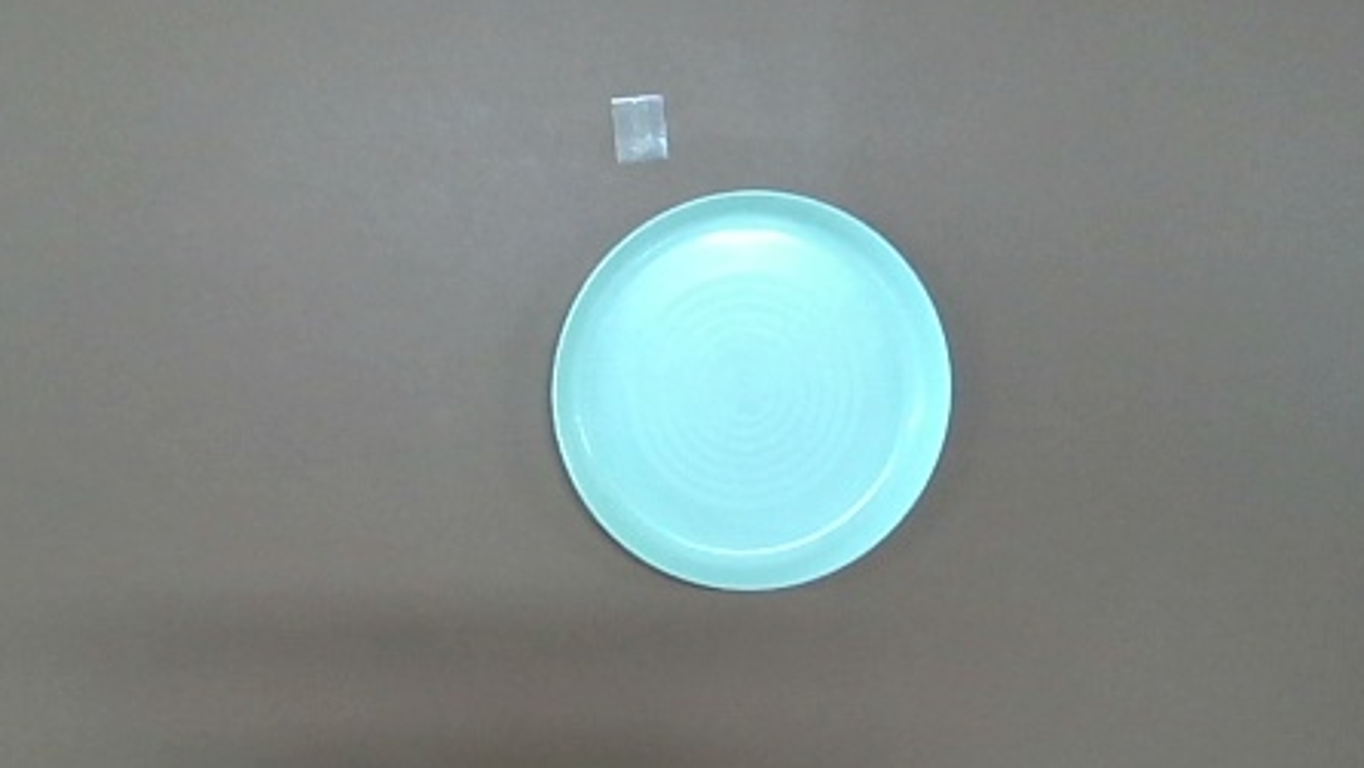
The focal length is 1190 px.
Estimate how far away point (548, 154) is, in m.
0.55
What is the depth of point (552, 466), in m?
0.57
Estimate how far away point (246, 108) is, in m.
0.55
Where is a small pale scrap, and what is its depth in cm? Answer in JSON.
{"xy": [634, 114], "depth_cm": 54.7}
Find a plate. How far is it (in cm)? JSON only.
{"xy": [750, 377], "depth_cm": 55.8}
